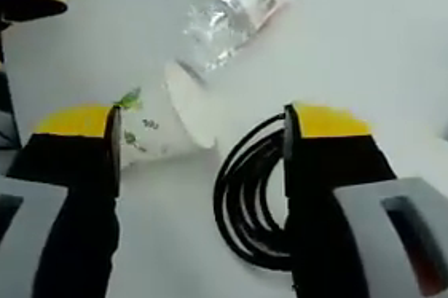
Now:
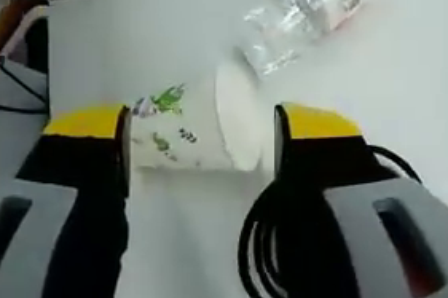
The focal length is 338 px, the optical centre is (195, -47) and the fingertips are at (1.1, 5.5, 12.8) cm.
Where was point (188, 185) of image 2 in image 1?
[159, 176]
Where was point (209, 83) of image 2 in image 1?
[161, 81]
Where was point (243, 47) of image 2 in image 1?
[182, 55]
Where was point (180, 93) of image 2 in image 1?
[138, 91]
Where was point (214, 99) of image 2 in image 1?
[168, 92]
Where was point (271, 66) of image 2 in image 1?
[210, 65]
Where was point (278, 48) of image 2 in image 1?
[214, 51]
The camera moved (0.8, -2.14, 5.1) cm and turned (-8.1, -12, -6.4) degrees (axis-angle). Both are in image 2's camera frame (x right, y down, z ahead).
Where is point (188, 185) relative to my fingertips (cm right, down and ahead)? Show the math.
Match in image 1: (159, 176)
Lens distortion: large, but it mostly cancels out here
With the camera's turn undone = (159, 176) rotated by (8.1, 12, 6.4) degrees = (210, 111)
Shift in y = 111 − 185 = -74 px
Pixels from centre = 111 − (-47) = 158 px
Depth = (focal length × move down − pixels from centre × move ahead) ÷ shift = (338 × (-2.14) − 158 × 5.1) ÷ (-74) = (-723.32 − 805.8) ÷ (-74) = -1529.12 ÷ (-74) = 20.7 cm
Right of the camera ≈ -0.5 cm
Down from the camera ≈ 17.3 cm
From the fingertips = (right, down, depth) − fingertips = (-0.5, 17.3, 20.7) − (1.1, 5.5, 12.8) = (-1.6, 11.8, 7.9) cm
Is that point where the fingertips would close? no
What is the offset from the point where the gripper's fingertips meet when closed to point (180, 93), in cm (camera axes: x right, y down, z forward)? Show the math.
Match in image 1: (138, 91)
Lens distortion: large, but it mostly cancels out here
With the camera's turn undone = (138, 91) rotated by (8.1, 12, 6.4) degrees = (199, 33)
Shift in y = 33 − 93 = -60 px
Pixels from centre = 33 − (-47) = 80 px
Depth = (focal length × move down − pixels from centre × move ahead) ÷ shift = (338 × (-2.14) − 80 × 5.1) ÷ (-60) = (-723.32 − 408) ÷ (-60) = -1131.32 ÷ (-60) = 18.9 cm
Right of the camera ≈ -0.8 cm
Down from the camera ≈ 8.3 cm
From the fingertips = (right, down, depth) − fingertips = (-0.8, 8.3, 18.9) − (1.1, 5.5, 12.8) = (-1.9, 2.8, 6.1) cm
Is that point where the fingertips would close? no
